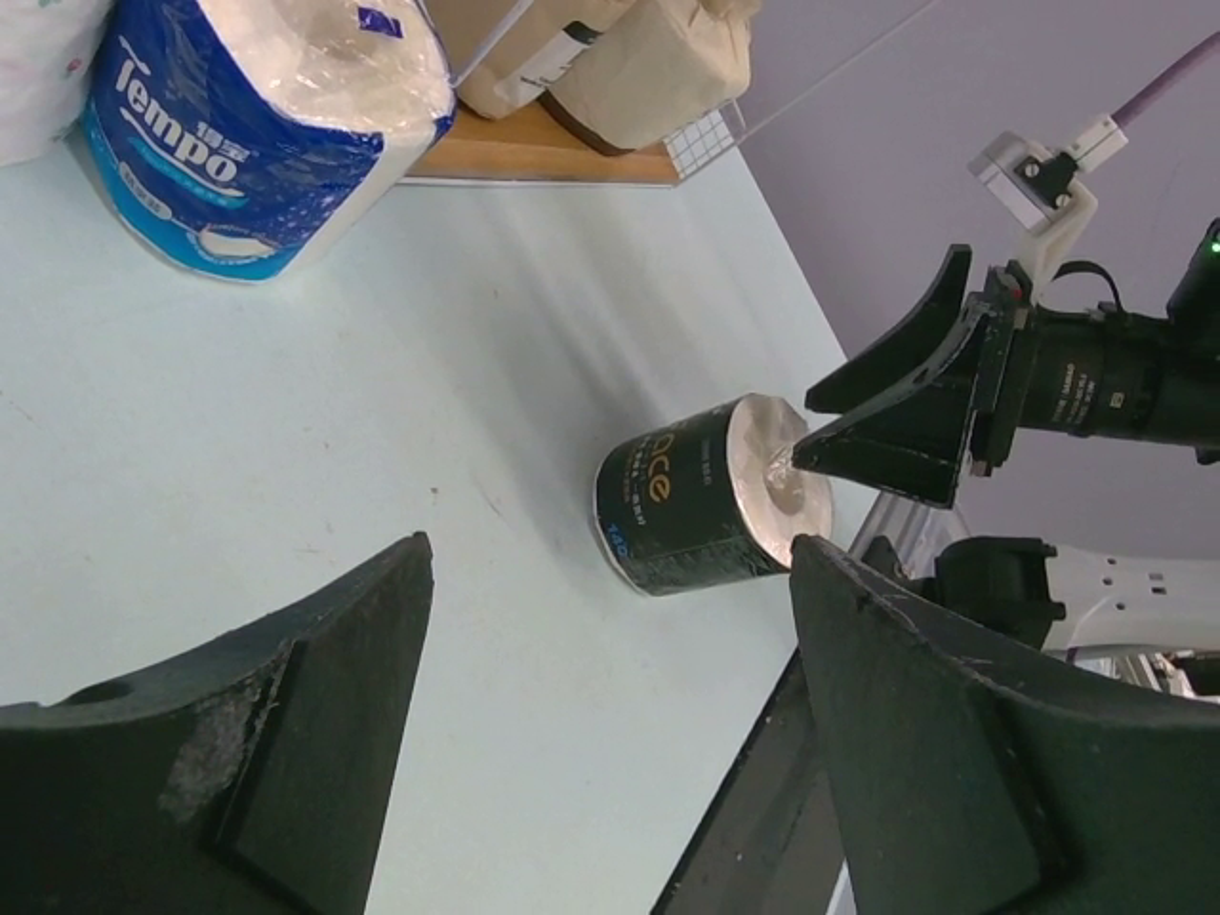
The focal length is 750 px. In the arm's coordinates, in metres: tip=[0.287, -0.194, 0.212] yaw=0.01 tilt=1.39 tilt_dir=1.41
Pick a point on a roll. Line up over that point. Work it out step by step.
Roll: at (248, 124)
Spot straight below the gripper: (246, 675)
Error right in the image ≈ -0.066 m
Error up in the image ≈ 0.158 m
Image right, in the arm's axes = (cos(yaw), sin(yaw)) = (cos(0.01), sin(0.01)) = (1.000, 0.010)
Image up, in the arm's axes = (-sin(yaw), cos(yaw)) = (-0.010, 1.000)
Move = error right · image right + error up · image up = -0.066 · (1.000, 0.010) + 0.158 · (-0.010, 1.000) = (-0.068, 0.157) m
Goal = tip + move = (0.287, -0.194) + (-0.068, 0.157) = (0.219, -0.037) m
Distance to move = √((-0.068)² + 0.157²) = 0.171 m
Already lined up (within 0.02 m)? 0.171 ≥ 0.02, so no
